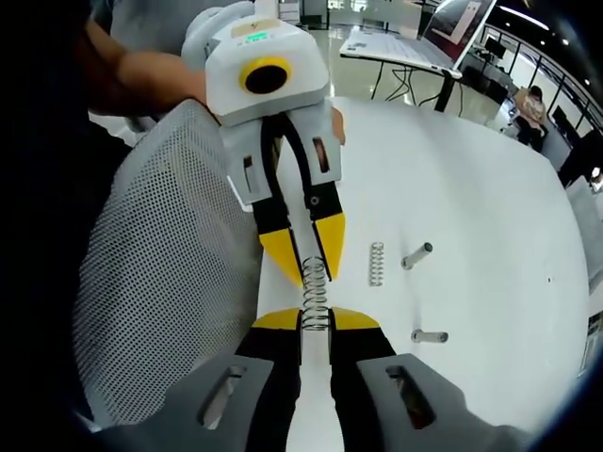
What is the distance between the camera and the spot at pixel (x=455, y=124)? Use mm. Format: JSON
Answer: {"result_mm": 380}
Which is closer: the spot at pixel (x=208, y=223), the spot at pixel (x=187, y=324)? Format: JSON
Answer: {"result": "spot at pixel (x=187, y=324)"}
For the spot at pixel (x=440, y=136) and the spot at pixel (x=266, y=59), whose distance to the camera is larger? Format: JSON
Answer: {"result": "spot at pixel (x=440, y=136)"}
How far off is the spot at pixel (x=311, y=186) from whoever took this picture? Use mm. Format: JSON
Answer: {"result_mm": 132}
